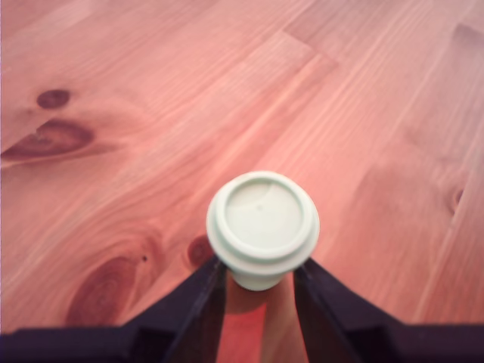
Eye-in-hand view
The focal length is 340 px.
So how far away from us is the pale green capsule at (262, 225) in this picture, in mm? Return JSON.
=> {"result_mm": 108}
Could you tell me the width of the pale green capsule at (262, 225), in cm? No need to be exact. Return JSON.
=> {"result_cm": 4}
